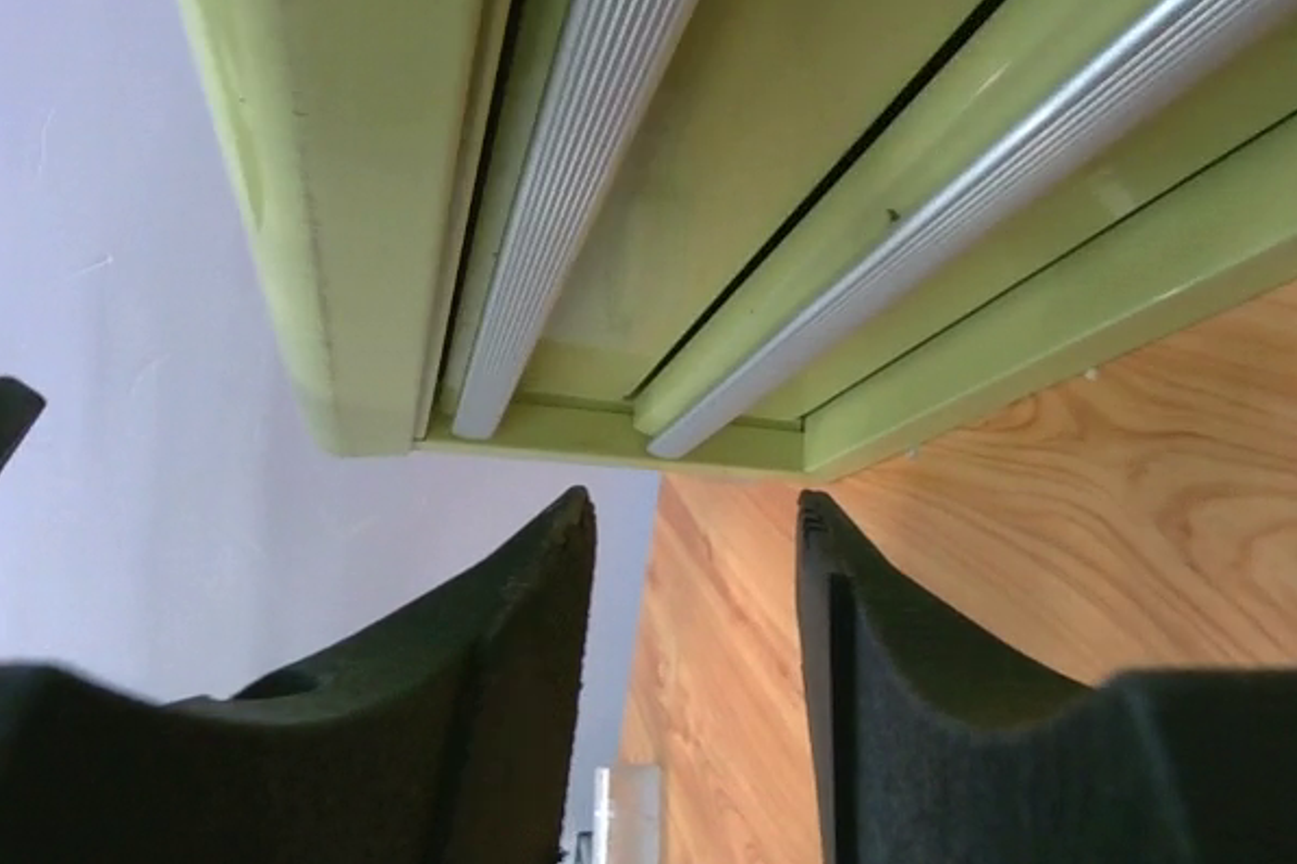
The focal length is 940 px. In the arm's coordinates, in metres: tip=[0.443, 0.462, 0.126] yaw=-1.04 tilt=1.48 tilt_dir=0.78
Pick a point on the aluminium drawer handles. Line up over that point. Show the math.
Aluminium drawer handles: at (956, 205)
Spot straight below the gripper: (1205, 574)
Error right in the picture ≈ 0.033 m (as if seen from straight overhead; perspective puts the point's pixel left of the landing spot)
Error up in the picture ≈ 0.046 m
Picture right, in the arm's axes = (cos(yaw), sin(yaw)) = (cos(-1.04), sin(-1.04)) = (0.506, -0.862)
Picture up, in the arm's axes = (-sin(yaw), cos(yaw)) = (0.862, 0.506)
Move = error right × picture right + error up × picture up = 0.033 × (0.506, -0.862) + 0.046 × (0.862, 0.506) = (0.056, -0.005) m
New position = tip + move = (0.443, 0.462) + (0.056, -0.005) = (0.499, 0.457) m
Length of the move = √(0.056² + (-0.005)²) = 0.056 m
Already lined up (within 0.02 m)? 0.056 ≥ 0.02, so no
